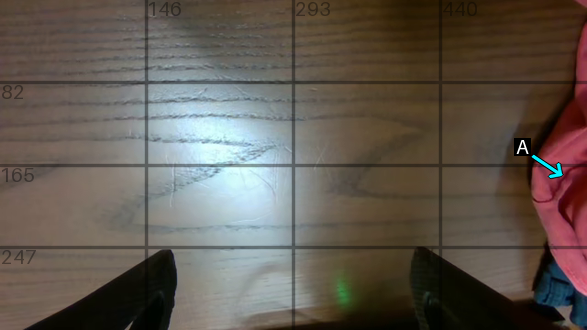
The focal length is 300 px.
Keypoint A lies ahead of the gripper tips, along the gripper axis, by 93 millimeters.
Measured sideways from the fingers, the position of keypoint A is 167 millimeters to the right.
